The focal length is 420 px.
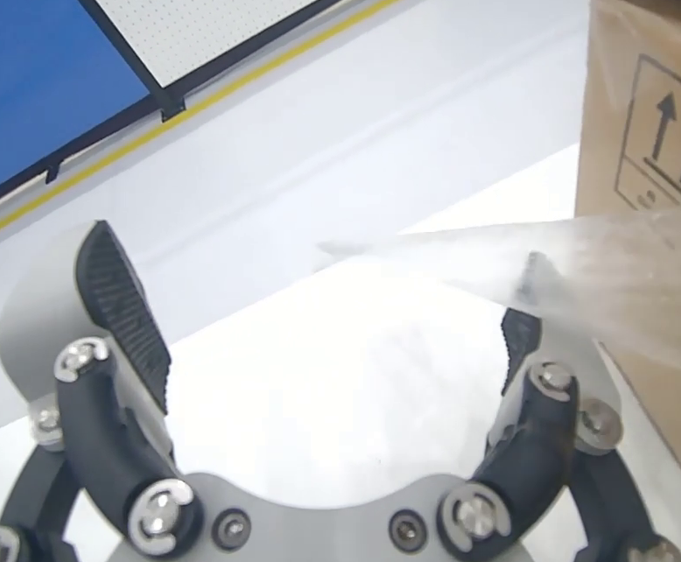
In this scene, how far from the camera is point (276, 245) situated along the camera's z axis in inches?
48.47

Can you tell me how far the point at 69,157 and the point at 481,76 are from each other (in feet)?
6.339

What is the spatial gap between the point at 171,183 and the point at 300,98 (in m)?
0.624

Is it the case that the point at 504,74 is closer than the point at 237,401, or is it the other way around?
the point at 237,401

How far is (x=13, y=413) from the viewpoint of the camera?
1.236m

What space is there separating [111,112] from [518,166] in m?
1.822

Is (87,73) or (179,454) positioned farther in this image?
(87,73)

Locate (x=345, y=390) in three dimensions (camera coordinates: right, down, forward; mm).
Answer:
(3, 60, 239)

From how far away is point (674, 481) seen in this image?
17.4 cm

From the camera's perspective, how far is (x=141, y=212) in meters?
1.565

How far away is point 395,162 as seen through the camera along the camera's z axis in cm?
124.0

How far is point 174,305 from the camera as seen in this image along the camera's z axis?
123.7 centimetres

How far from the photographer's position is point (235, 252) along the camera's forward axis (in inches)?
50.07

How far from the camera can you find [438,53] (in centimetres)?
145.5

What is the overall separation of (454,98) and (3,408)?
1.733 m

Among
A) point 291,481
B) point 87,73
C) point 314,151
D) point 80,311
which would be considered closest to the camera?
point 80,311

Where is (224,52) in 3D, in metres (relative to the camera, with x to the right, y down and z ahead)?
(-0.550, -1.086, 1.852)
